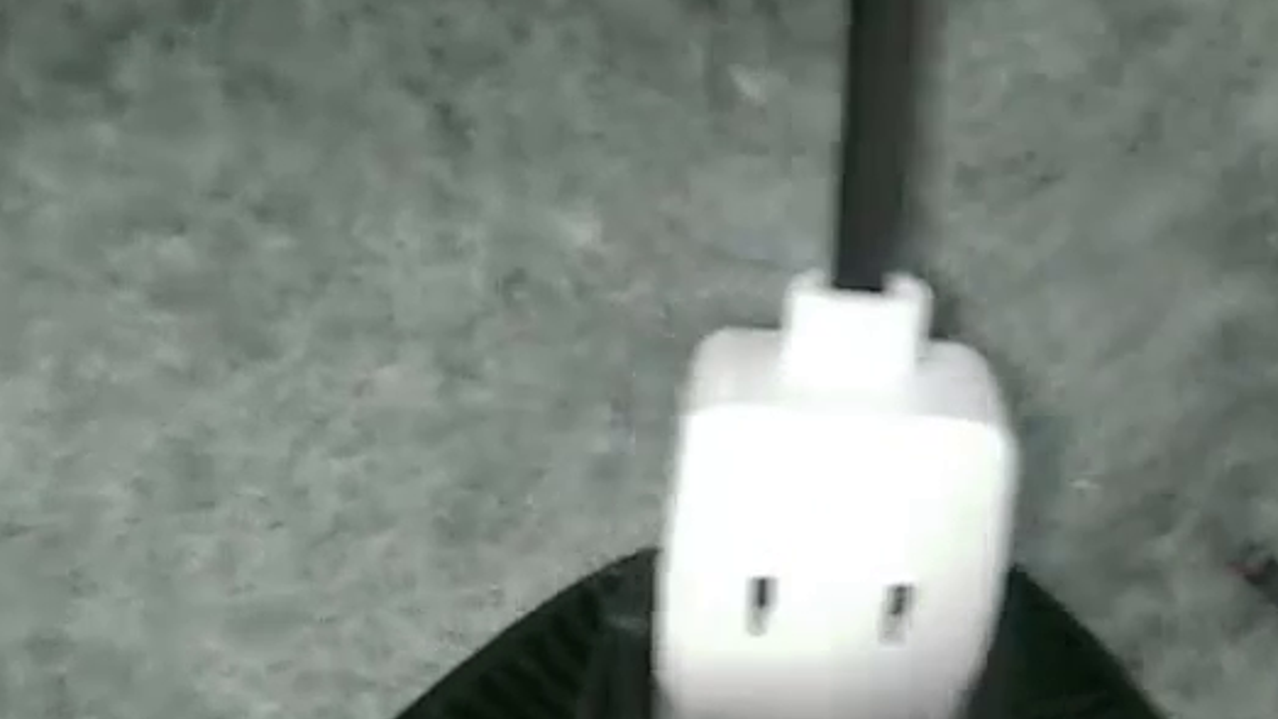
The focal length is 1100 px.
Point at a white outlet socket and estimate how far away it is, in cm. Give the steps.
Position in the image: (829, 536)
Edges: (656, 607), (984, 660)
Apparent span = sqrt((984 - 656)**2 + (660 - 607)**2) = 332 px
Physical span ~ 3.1 cm
Distance from the camera = focal length * physical span / apparent span = 1100 * 3.1 / 332 = 10.3 cm
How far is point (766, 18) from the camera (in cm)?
9.3
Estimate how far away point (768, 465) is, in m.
0.10
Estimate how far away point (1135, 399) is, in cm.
10.9
